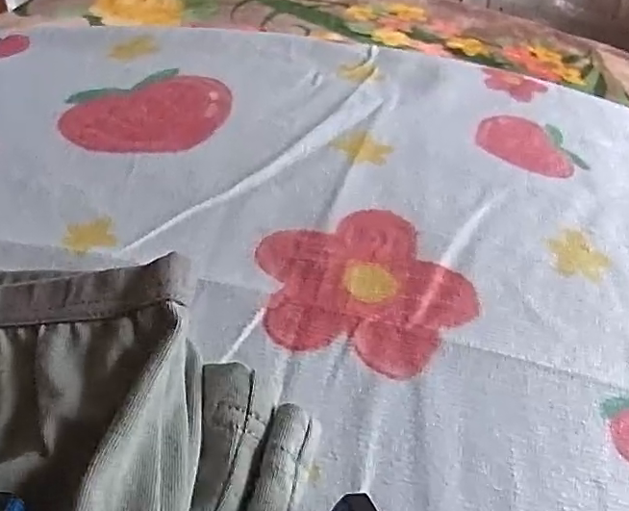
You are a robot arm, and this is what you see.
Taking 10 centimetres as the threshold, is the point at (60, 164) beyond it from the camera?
Yes.
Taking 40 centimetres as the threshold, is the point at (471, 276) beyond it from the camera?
No.
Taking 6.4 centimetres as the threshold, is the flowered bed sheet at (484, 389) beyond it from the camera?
Yes.
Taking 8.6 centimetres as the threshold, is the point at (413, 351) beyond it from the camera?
Yes.
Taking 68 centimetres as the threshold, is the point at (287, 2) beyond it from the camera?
Yes.
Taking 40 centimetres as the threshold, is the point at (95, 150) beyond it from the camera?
No.
